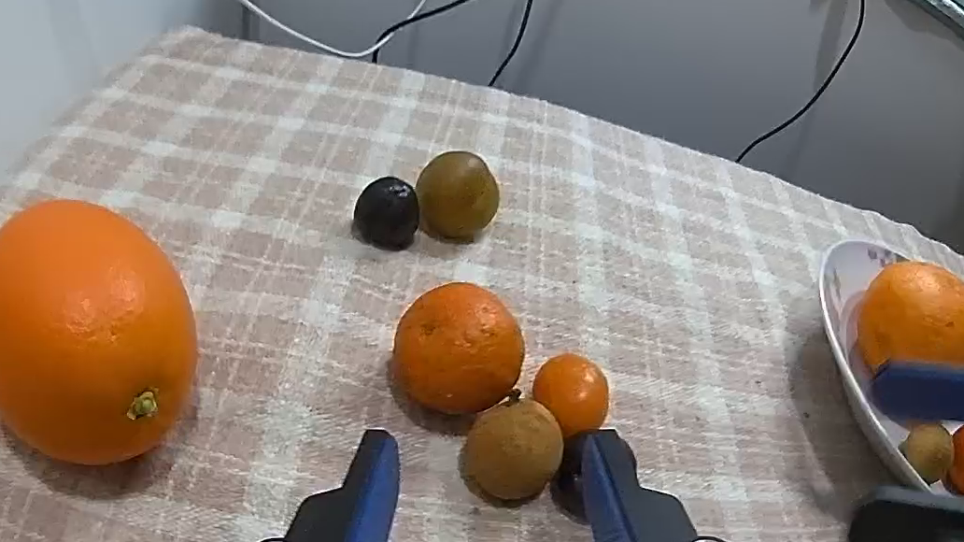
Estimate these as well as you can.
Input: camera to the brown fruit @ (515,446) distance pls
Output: Around 5.9 inches
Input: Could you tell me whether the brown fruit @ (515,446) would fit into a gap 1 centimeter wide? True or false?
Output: False
